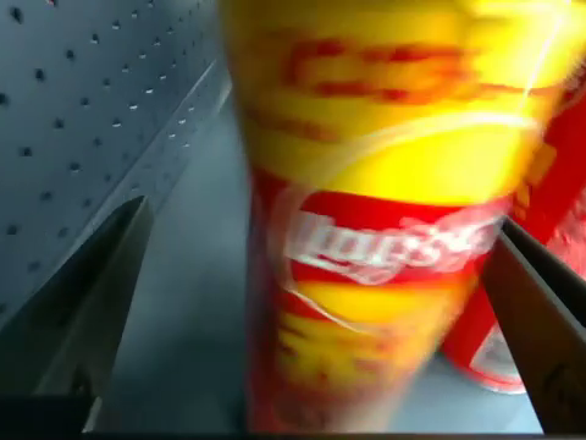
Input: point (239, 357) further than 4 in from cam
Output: yes
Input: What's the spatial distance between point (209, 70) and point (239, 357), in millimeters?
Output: 316 mm
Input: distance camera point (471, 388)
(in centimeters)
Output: 21.4 cm
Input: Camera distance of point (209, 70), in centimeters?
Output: 42.5 cm
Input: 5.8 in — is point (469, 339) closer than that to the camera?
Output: no
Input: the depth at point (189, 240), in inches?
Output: 11.9 in
